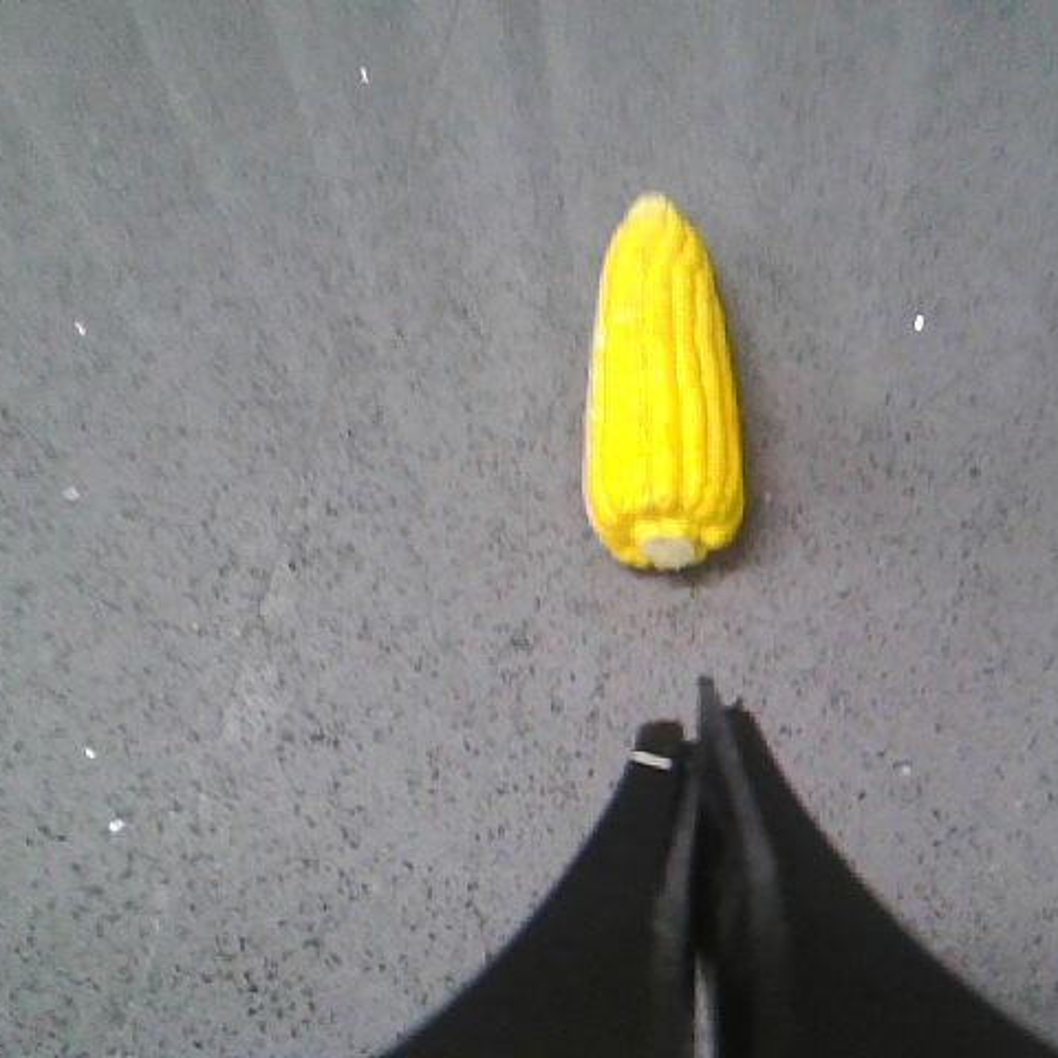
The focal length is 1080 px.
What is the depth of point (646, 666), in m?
0.334
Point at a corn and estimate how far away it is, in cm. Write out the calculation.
Position in the image: (662, 461)
Edge pixels: (589, 381), (732, 381)
Apparent size = 732 − 589 = 143 px
Actual size ≈ 4.8 cm
Depth = focal length × actual size / apparent size = 1080 × 4.8 / 143 = 36.3 cm
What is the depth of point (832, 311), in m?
0.440
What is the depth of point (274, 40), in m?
0.588
